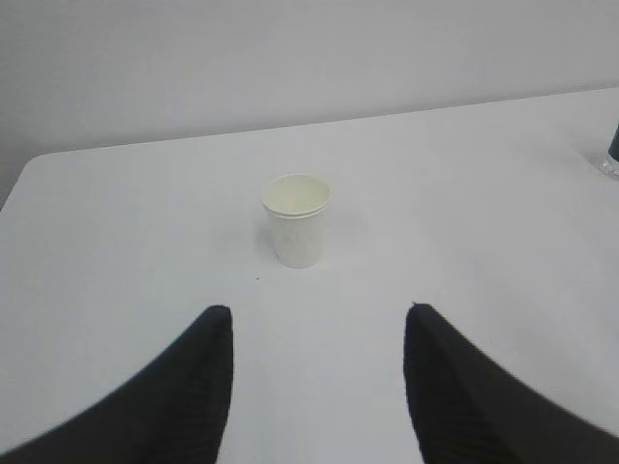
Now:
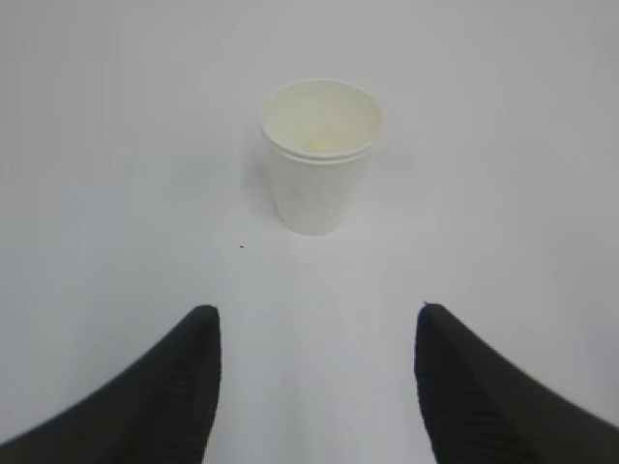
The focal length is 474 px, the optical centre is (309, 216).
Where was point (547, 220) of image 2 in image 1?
[449, 246]
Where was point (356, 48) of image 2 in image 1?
[322, 155]
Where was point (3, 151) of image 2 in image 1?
[102, 239]
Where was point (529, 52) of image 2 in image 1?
[439, 146]
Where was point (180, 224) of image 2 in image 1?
[217, 270]
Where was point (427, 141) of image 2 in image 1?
[372, 207]
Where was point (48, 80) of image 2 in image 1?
[123, 195]
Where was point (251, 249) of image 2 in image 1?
[263, 279]
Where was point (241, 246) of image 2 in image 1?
[256, 278]
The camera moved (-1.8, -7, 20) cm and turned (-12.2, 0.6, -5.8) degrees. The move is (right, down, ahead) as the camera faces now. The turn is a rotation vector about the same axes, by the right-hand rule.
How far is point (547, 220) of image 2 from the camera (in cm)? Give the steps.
Match in image 1: (449, 246)
Lens distortion: small
Corrected for the turn = (449, 246) rotated by (12.2, -0.6, 5.8) degrees = (446, 159)
Parallax in x = 446 - 547 = -101 px
Pixels from centre = 446 - 309 = 137 px
Depth = (focal length × move right - pixels from centre × move ahead) / parallax = (474 × (-1.8) - 137 × 20) / (-101) = (-853.2 - 2740) / (-101) = -3593.2 / (-101) = 35.6 cm
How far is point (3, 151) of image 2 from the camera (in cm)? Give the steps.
Match in image 1: (102, 239)
Lens distortion: small
Corrected for the turn = (102, 239) rotated by (12.2, -0.6, 5.8) degrees = (96, 115)
Parallax in x = 96 - 3 = 93 px
Pixels from centre = 96 - 309 = -213 px
Depth = (focal length × move right - pixels from centre × move ahead) / parallax = (474 × (-1.8) - (-213) × 20) / 93 = (-853.2 - (-4260)) / 93 = 3406.8 / 93 = 36.6 cm
